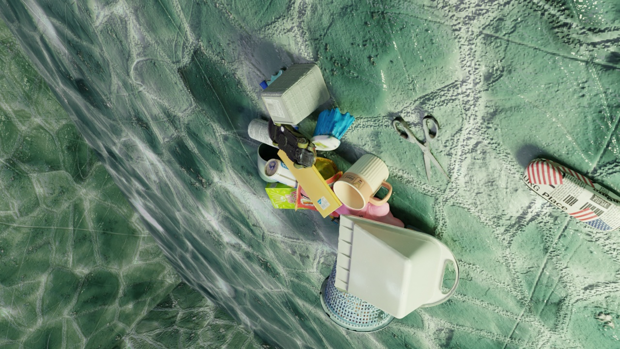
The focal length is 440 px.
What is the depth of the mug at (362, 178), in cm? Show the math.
Edge pixels: (343, 205), (386, 165)
Real size ~ 13.1 cm
Size in the image = sqrt((386 - 343)**2 + (205 - 165)**2) = 59 px
Distance from the camera = focal length * real size / size in the image = 440 * 13.1 / 59 = 97.7 cm
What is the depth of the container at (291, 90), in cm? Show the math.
Edge pixels: (269, 114), (321, 73)
Real size ~ 14.4 cm
Size in the image = sqrt((321 - 269)**2 + (114 - 73)**2) = 66 px
Distance from the camera = focal length * real size / size in the image = 440 * 14.4 / 66 = 96.0 cm
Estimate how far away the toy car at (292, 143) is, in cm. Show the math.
Edge pixels: (269, 120), (314, 164)
Real size ~ 13.9 cm
Size in the image = sqrt((314 - 269)**2 + (164 - 120)**2) = 63 px
Distance from the camera = focal length * real size / size in the image = 440 * 13.9 / 63 = 97.1 cm
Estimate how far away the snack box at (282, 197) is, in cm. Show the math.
Edge pixels: (264, 189), (296, 189)
Real size ~ 9.2 cm
Size in the image = 296 - 264 = 32 px
Distance from the camera = focal length * real size / size in the image = 440 * 9.2 / 32 = 126.5 cm
